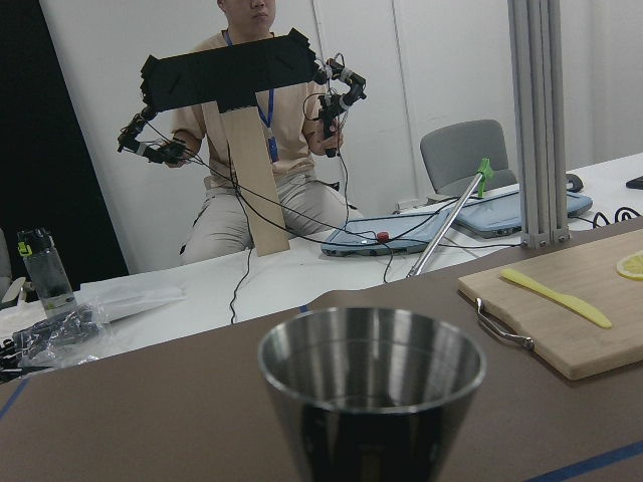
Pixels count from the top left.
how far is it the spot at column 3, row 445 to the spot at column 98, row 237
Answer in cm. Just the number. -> 195.8
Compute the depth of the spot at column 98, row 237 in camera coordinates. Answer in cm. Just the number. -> 230.6
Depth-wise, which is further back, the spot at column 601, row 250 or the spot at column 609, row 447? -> spot at column 601, row 250
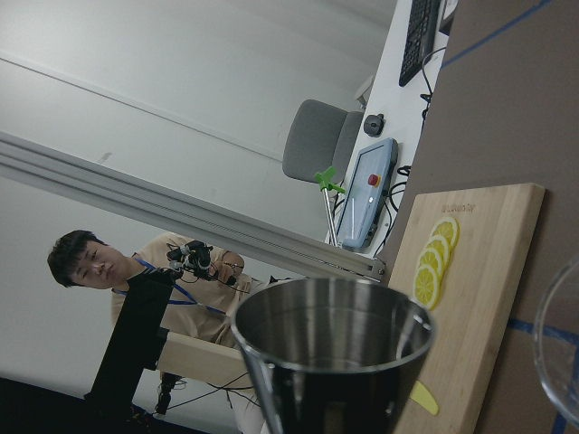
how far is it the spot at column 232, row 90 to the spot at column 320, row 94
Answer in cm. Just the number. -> 57.1
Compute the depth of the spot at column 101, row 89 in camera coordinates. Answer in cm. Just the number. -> 245.0
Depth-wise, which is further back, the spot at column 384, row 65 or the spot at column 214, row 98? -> spot at column 214, row 98
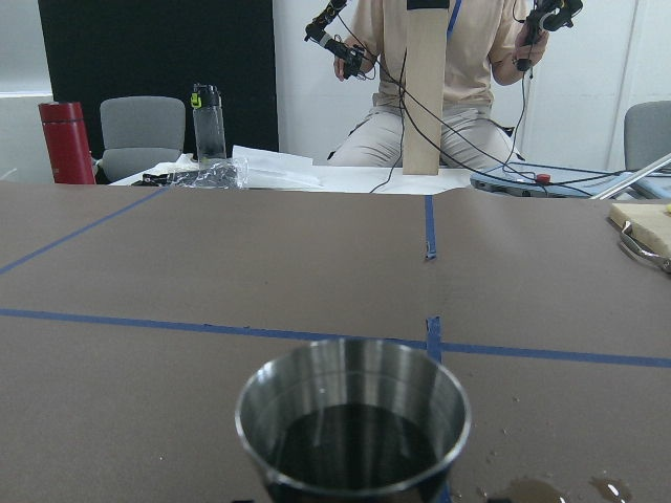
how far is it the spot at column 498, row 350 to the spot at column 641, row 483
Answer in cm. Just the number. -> 11.6
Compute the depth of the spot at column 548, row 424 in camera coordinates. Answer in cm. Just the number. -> 25.9
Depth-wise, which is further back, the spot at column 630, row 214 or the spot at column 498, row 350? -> spot at column 630, row 214
